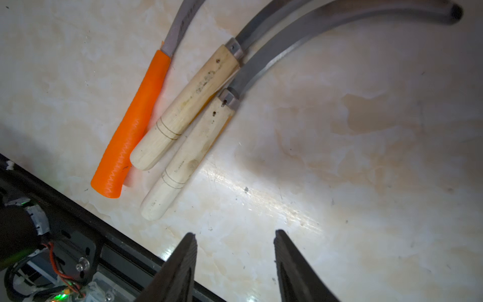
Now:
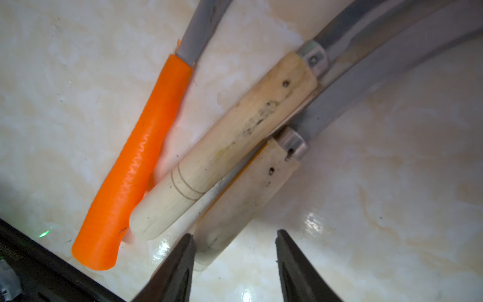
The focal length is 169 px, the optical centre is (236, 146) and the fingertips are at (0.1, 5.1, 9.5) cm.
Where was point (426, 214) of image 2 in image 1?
[316, 144]
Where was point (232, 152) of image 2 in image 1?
[191, 103]
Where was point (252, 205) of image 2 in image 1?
[204, 136]
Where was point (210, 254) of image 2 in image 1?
[180, 172]
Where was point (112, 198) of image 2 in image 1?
[120, 144]
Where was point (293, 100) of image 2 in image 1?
[223, 70]
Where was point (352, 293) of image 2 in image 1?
[280, 208]
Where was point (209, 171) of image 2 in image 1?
[178, 116]
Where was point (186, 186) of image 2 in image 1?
[164, 126]
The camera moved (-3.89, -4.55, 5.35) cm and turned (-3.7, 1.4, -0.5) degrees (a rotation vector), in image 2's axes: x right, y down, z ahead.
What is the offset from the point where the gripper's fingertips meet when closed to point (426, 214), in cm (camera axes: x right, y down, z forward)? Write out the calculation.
Match in image 1: (316, 144)
Lens distortion: small
Corrected for the turn = (316, 144) rotated by (3.7, -1.4, 0.5) degrees = (311, 134)
Parallax in x = 311 − 426 = -115 px
Pixels from centre = 311 − 236 = 75 px
Depth = (focal length × move right − pixels from centre × move ahead) / parallax = (169 × (-3.89) − 75 × 5.35) / (-115) = (-657.41 − 401.25) / (-115) = -1058.66 / (-115) = 9.2 cm
Right of the camera ≈ 10.4 cm
Down from the camera ≈ 3.5 cm
From the fingertips = (right, down, depth) − fingertips = (10.4, 3.5, 9.2) − (0.1, 5.1, 9.5) = (10.3, -1.6, -0.3) cm
Would the fingertips close on that exact spot? no
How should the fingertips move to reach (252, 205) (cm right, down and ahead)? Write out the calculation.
Match in image 1: (204, 136)
Lens distortion: small
Corrected for the turn = (204, 136) rotated by (3.7, -1.4, 0.5) degrees = (200, 125)
Parallax in y = 125 − 205 = -80 px
Pixels from centre = 125 − 146 = -21 px
Depth = (focal length × move down − pixels from centre × move ahead) / parallax = (169 × (-4.55) − (-21) × 5.35) / (-80) = (-768.95 − (-112.35)) / (-80) = -656.6 / (-80) = 8.2 cm
Right of the camera ≈ 0.8 cm
Down from the camera ≈ 2.7 cm
From the fingertips = (right, down, depth) − fingertips = (0.8, 2.7, 8.2) − (0.1, 5.1, 9.5) = (0.7, -2.4, -1.3) cm
Would the fingertips close on that exact spot? no
